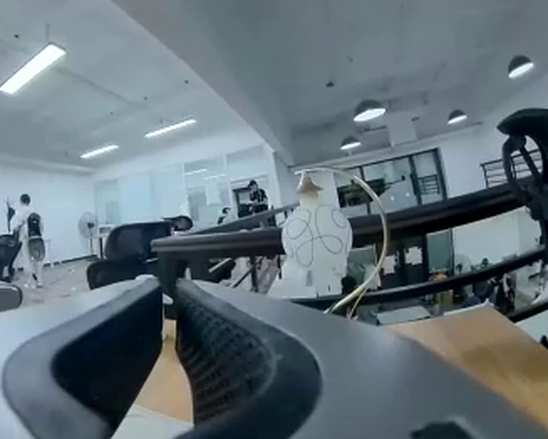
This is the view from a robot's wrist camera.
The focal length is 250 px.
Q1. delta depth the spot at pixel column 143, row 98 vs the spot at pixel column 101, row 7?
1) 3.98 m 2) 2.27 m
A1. 2

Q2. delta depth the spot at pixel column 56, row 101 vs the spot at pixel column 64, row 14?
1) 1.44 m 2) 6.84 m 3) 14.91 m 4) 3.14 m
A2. 1

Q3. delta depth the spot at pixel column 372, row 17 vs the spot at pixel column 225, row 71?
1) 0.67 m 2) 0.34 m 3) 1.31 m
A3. 3

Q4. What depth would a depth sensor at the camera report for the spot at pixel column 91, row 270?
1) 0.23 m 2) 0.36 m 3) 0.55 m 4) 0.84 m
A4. 4

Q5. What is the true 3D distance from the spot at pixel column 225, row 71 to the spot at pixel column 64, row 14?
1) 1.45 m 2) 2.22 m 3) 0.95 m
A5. 2

